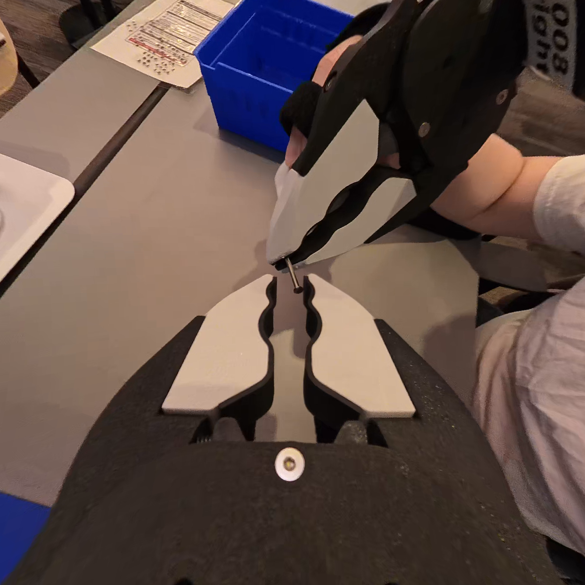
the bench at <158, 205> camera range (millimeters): 350
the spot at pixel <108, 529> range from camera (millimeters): 41
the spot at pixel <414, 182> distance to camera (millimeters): 139
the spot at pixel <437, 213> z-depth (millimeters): 372
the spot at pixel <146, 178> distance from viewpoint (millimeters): 362
